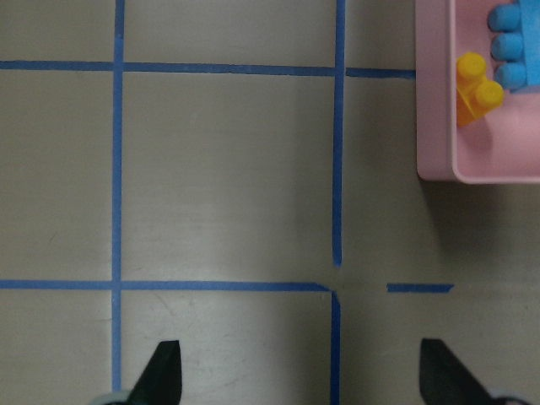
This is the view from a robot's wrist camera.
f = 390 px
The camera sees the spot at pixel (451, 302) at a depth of 43.2cm.
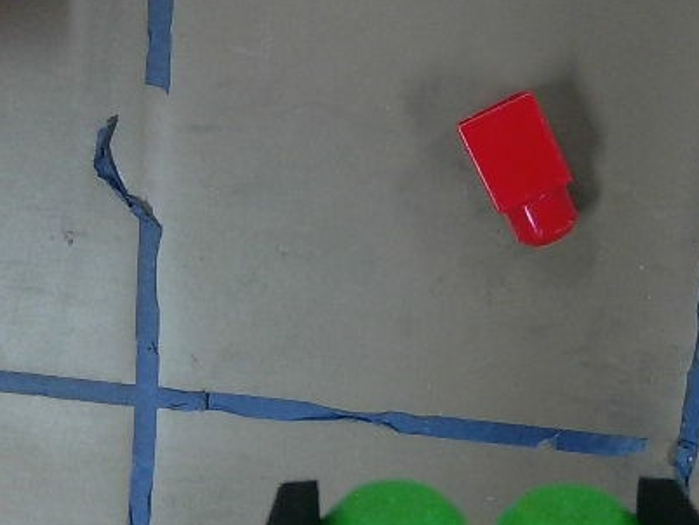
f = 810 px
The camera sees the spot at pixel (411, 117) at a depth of 32.9cm.
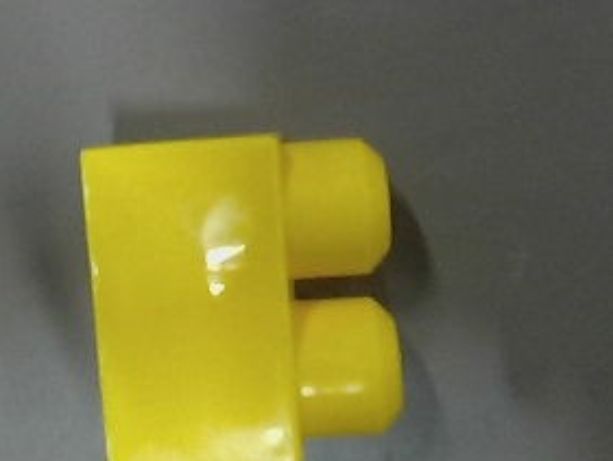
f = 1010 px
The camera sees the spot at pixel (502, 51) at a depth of 21.3cm.
